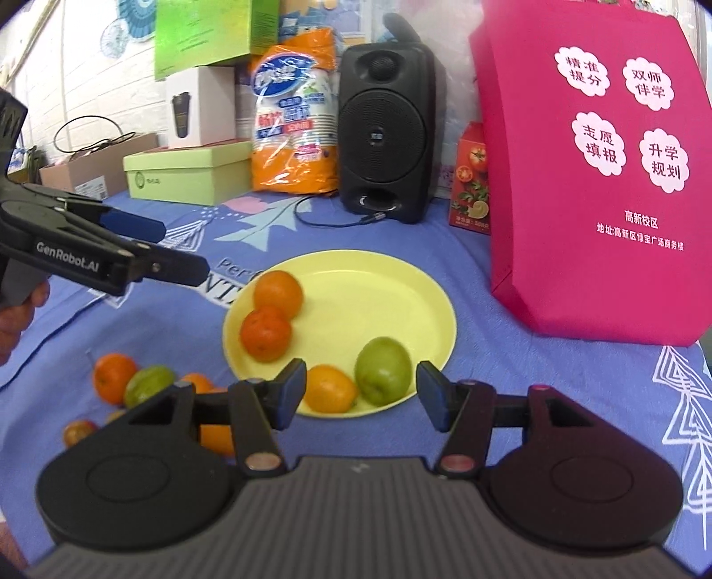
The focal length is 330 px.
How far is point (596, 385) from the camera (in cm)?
20.2
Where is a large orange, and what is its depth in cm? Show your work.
Pixel: (265, 330)
Opposite edges: (251, 312), (281, 356)
Apparent size = sqrt((281 - 251)**2 + (356 - 312)**2) = 53 px
Real size ~ 3.8 cm
Depth = focal length * real size / apparent size = 330 * 3.8 / 53 = 23.7 cm
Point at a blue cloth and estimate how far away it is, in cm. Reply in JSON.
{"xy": [631, 385], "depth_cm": 19.4}
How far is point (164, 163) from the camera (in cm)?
46.8
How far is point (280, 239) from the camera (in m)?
0.39
